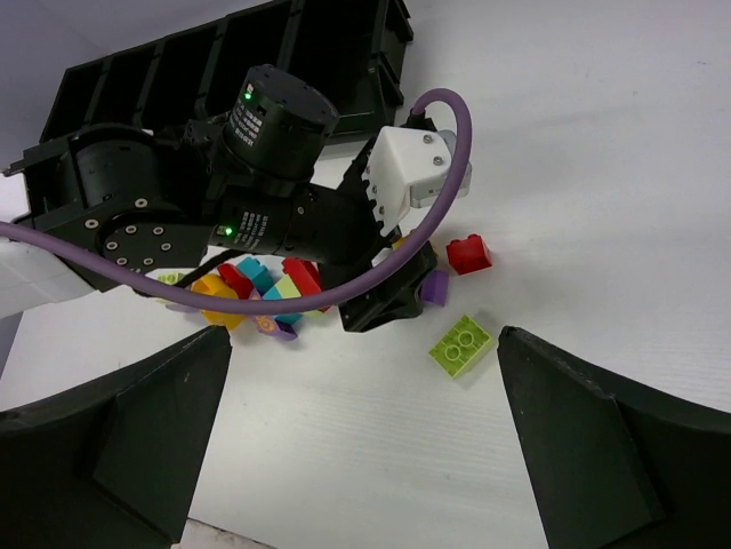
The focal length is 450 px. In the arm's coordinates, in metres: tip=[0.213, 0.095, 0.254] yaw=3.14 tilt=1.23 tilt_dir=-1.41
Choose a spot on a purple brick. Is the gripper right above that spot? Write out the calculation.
Purple brick: pixel (435, 286)
Going straight down, the gripper lands at: (504, 392)
Offset right in the image ≈ -0.048 m
Offset up in the image ≈ 0.095 m
Image right, in the arm's axes = (cos(yaw), sin(yaw)) = (cos(3.14), sin(3.14)) = (-1.000, 0.002)
Image up, in the arm's axes = (-sin(yaw), cos(yaw)) = (-0.002, -1.000)
Move = offset right * image right + offset up * image up = -0.048 * (-1.000, 0.002) + 0.095 * (-0.002, -1.000) = (0.048, -0.095) m
Target = tip + move = (0.213, 0.095) + (0.048, -0.095) = (0.261, 0.000) m
Distance to move = sqrt(0.048^2 + (-0.095)^2) = 0.106 m
Lined up (within 0.02 m)? 0.106 >= 0.02, so no
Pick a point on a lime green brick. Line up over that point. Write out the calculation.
Lime green brick: pixel (465, 343)
Going straight down, the gripper lands at: (504, 392)
Offset right in the image ≈ -0.025 m
Offset up in the image ≈ 0.040 m
Image right, in the arm's axes = (cos(yaw), sin(yaw)) = (cos(3.14), sin(3.14)) = (-1.000, 0.002)
Image up, in the arm's axes = (-sin(yaw), cos(yaw)) = (-0.002, -1.000)
Move = offset right * image right + offset up * image up = -0.025 * (-1.000, 0.002) + 0.040 * (-0.002, -1.000) = (0.025, -0.040) m
Target = tip + move = (0.213, 0.095) + (0.025, -0.040) = (0.238, 0.055) m
Distance to move = sqrt(0.025^2 + (-0.040)^2) = 0.047 m
Lined up already (within 0.02 m)? 0.047 >= 0.02, so no
